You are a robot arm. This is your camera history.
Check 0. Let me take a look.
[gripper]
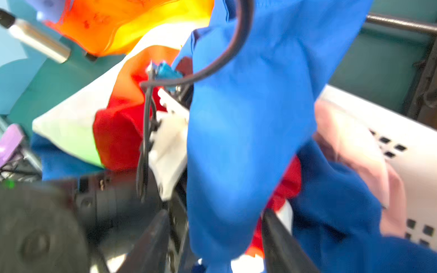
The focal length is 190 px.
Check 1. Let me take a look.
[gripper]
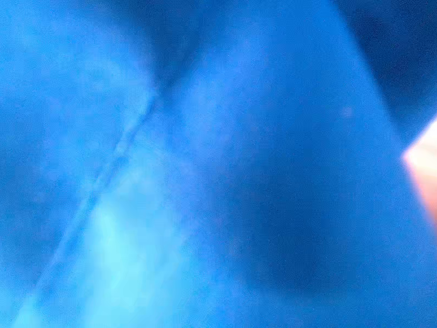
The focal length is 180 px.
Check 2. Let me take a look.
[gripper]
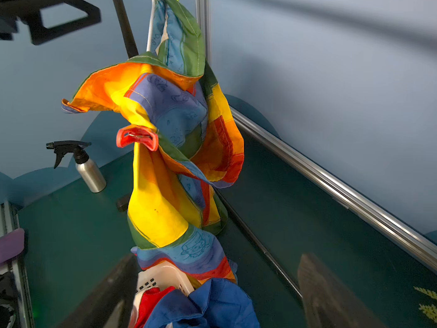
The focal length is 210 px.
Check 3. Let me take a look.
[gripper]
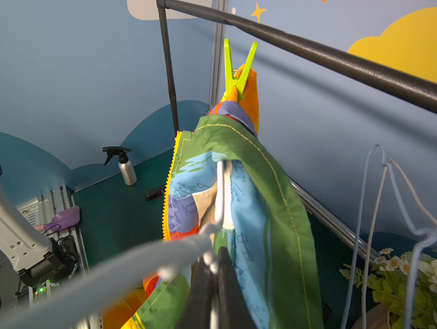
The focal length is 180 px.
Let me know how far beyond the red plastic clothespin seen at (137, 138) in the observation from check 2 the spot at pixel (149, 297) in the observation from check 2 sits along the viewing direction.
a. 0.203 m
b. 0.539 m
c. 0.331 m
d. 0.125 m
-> a
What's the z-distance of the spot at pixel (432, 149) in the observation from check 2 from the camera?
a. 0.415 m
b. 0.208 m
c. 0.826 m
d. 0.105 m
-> a
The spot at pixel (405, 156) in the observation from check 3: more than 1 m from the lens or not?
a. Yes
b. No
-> b
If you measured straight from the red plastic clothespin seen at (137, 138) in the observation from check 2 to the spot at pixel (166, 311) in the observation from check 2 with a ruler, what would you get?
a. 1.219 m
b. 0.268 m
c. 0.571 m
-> b
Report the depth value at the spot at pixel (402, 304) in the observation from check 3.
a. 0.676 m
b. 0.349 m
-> b
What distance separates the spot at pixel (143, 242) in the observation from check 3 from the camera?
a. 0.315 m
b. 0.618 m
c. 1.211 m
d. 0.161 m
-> b
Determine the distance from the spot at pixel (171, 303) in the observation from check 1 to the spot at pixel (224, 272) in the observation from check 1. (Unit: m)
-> 0.017 m
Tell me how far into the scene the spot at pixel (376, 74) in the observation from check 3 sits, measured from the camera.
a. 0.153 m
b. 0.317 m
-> a
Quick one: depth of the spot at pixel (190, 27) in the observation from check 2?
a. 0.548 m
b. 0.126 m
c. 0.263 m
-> c
